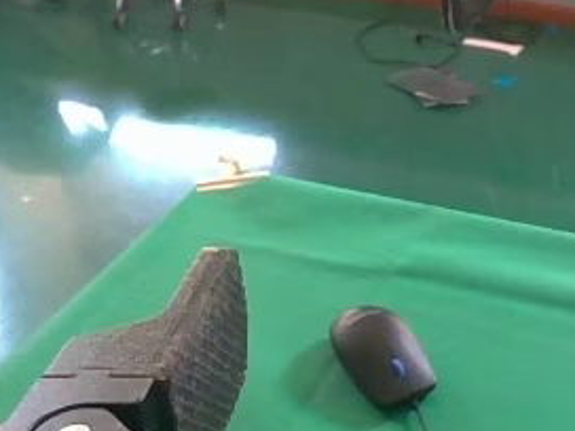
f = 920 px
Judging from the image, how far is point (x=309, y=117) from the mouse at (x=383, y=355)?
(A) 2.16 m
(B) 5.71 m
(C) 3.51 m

A

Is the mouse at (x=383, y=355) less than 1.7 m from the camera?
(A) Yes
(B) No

A

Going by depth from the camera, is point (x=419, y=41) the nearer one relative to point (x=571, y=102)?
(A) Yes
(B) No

B

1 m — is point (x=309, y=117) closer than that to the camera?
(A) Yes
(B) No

B

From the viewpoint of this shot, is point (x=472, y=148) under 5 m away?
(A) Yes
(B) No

A

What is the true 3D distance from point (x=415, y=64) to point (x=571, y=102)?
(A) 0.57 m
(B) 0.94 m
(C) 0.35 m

A

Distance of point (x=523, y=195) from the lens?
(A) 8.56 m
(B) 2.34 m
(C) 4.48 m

B

